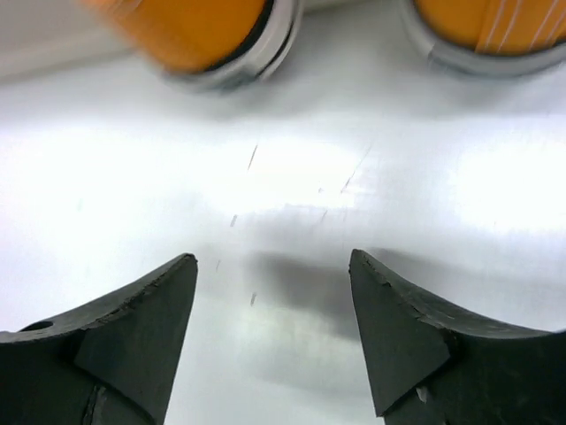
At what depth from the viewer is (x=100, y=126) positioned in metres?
0.22

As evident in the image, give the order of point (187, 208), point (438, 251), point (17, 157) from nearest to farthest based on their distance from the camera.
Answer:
1. point (438, 251)
2. point (187, 208)
3. point (17, 157)

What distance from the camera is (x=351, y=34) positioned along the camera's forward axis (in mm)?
166

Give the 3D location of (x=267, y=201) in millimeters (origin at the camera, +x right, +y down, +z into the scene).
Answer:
(-9, -7, 183)

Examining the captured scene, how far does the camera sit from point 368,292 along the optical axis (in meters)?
0.12

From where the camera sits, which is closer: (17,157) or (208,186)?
(208,186)

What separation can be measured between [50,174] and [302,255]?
18.5 centimetres

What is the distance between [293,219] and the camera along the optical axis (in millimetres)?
178

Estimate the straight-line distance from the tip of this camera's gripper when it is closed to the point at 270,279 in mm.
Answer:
37

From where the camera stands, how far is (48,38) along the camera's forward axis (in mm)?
204

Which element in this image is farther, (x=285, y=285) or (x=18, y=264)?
(x=18, y=264)

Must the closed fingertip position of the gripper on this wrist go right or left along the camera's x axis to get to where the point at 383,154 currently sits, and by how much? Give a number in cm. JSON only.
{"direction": "right", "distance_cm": 5.1}

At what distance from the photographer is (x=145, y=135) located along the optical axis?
0.684 feet

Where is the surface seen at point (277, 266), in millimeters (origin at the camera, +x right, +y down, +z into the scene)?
(-4, 26, 182)

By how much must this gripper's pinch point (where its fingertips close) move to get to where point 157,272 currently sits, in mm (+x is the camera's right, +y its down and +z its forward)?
(-38, 0, -31)

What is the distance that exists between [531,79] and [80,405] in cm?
18.5

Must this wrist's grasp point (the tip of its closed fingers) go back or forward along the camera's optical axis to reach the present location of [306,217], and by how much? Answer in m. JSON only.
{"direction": "forward", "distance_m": 0.027}

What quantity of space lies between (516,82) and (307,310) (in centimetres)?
13.8

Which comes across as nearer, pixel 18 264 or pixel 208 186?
pixel 208 186

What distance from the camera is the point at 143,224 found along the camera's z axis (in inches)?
8.30

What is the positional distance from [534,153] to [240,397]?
0.18 m

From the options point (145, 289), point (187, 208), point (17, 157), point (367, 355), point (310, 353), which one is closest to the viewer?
point (145, 289)

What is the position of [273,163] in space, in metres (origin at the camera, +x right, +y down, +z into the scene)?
(-0.006, -0.027, 0.181)

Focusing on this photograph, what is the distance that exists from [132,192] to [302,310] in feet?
0.41

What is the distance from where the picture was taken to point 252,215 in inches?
7.32

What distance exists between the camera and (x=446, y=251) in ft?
0.51

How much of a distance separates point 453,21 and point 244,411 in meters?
0.20
